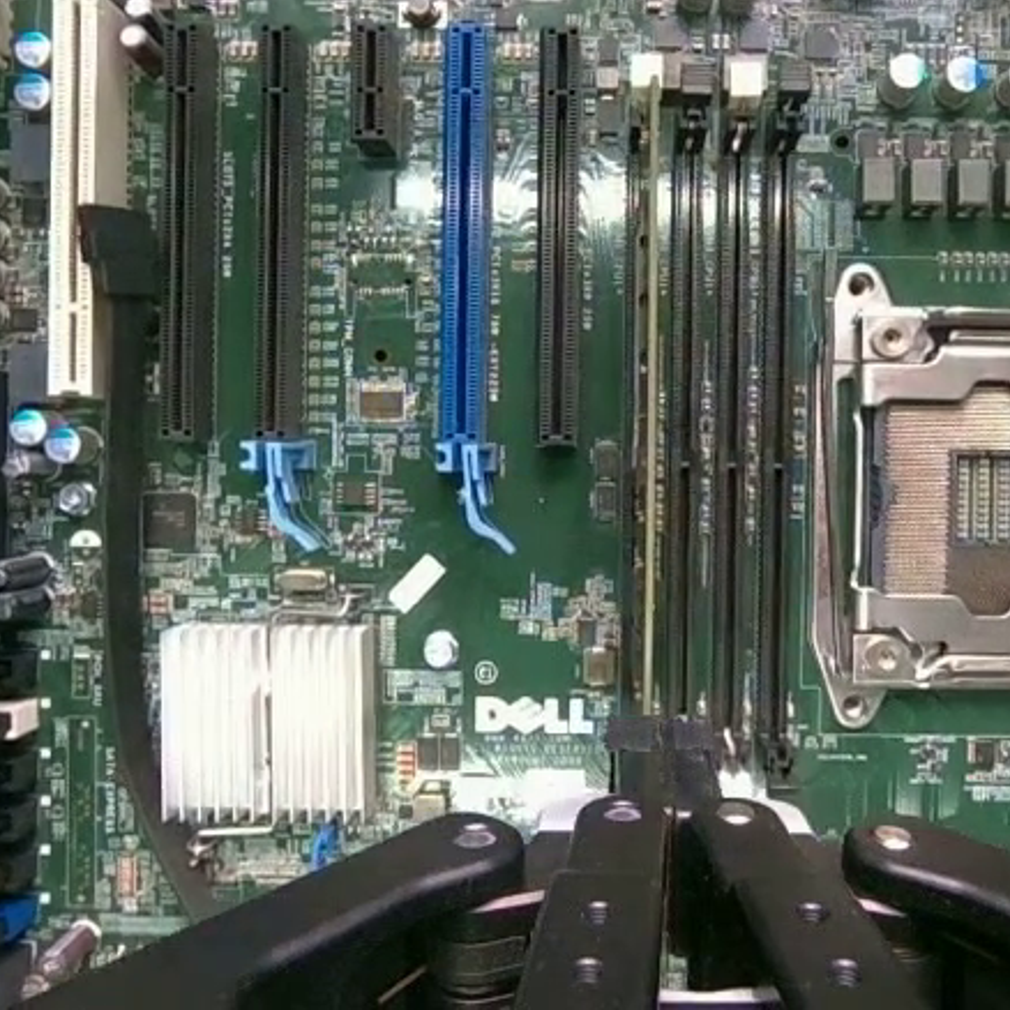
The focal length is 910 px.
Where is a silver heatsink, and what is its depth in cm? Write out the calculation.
Position in the image: (264, 704)
Edge pixels: (160, 722), (374, 722)
Apparent span = 374 - 160 = 214 px
Real span: about 4.5 cm
Depth = focal length * real span / apparent span = 910 * 4.5 / 214 = 19.1 cm
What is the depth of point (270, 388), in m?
0.20
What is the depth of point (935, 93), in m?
0.20
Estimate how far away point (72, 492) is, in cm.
20.2
